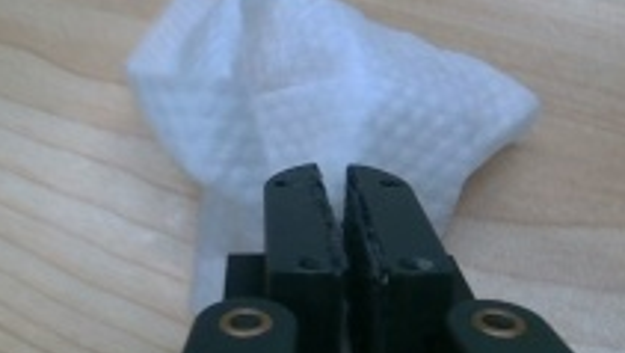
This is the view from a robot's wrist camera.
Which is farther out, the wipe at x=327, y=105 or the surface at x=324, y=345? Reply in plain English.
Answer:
The wipe at x=327, y=105, I'd say.
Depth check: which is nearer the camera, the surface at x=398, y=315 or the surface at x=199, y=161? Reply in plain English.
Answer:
The surface at x=398, y=315 is the nearer one.
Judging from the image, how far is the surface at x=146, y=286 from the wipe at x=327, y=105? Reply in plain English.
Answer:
Close to 2 inches.
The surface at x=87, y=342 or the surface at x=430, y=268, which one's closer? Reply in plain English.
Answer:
The surface at x=430, y=268 is nearer the lens.
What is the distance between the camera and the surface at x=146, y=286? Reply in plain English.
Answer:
Depth: 5 inches.
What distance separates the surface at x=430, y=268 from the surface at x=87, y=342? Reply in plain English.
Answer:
Roughly 3 inches.
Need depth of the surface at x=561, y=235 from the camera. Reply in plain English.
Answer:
It's about 5 inches away.
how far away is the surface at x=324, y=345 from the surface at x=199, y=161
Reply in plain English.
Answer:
I get 2 inches.
